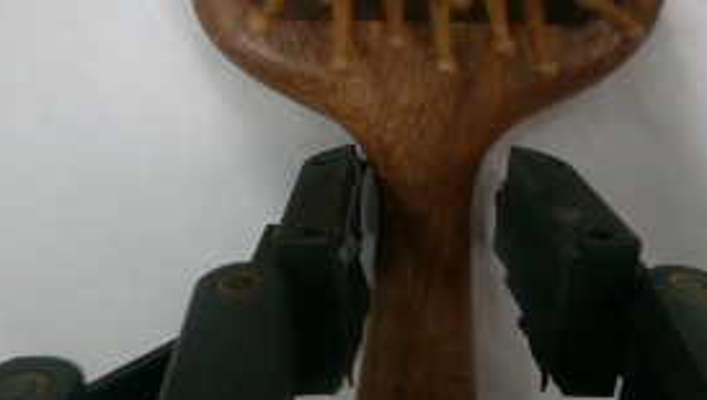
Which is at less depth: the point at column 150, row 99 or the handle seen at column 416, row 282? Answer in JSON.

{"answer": "handle seen at column 416, row 282"}

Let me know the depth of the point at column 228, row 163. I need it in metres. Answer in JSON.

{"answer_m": 0.112}

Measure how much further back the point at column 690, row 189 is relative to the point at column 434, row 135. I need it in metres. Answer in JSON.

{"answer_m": 0.032}

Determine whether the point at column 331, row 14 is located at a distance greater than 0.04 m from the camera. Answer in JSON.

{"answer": true}

